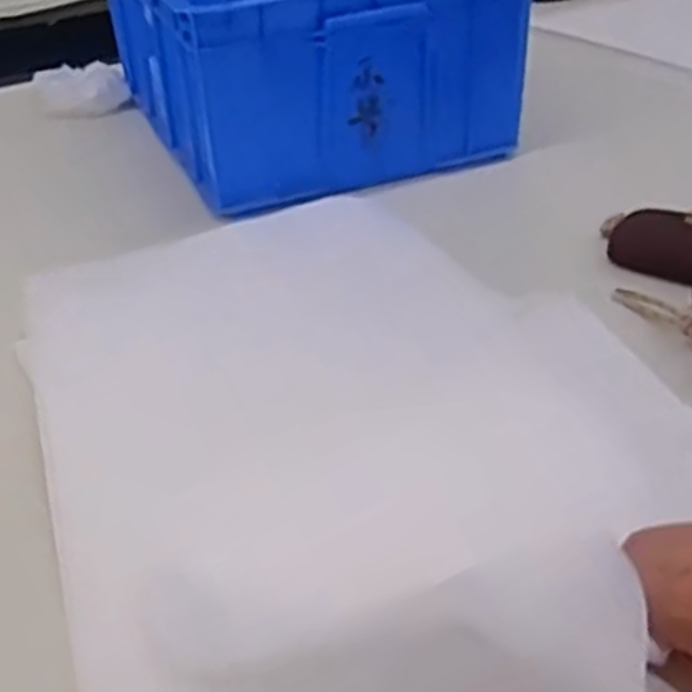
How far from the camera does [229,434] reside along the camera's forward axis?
0.60 meters

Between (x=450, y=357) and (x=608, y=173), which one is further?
(x=608, y=173)

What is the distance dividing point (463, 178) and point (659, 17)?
2.937 ft

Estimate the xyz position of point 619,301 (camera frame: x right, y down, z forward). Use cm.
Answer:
(22.0, -3.5, 74.7)

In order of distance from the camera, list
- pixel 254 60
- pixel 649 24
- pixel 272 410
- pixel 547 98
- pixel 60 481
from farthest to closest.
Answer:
pixel 649 24, pixel 547 98, pixel 254 60, pixel 272 410, pixel 60 481

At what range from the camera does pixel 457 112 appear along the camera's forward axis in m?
0.96

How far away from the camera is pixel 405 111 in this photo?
0.94 metres

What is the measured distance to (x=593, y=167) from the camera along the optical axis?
1.03m

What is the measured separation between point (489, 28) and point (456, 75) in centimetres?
5.4

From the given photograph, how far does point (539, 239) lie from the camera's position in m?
0.89

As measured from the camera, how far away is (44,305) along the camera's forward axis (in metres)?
0.76

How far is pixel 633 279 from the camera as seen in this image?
77.4 cm

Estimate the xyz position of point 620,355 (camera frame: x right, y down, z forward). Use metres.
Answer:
(0.185, 0.007, 0.626)

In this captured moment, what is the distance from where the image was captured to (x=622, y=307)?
2.427ft

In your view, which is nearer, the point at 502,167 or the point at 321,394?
the point at 321,394

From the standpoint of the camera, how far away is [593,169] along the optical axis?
1.03 m

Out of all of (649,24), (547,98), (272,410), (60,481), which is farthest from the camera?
(649,24)

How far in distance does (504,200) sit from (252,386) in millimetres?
402

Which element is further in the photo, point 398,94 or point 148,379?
point 398,94

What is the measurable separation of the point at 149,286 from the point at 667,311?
43.4 centimetres

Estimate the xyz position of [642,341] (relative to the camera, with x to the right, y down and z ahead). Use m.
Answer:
(0.225, -0.003, 0.706)

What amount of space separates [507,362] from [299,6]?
15.78 inches

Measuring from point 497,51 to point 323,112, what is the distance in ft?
0.64
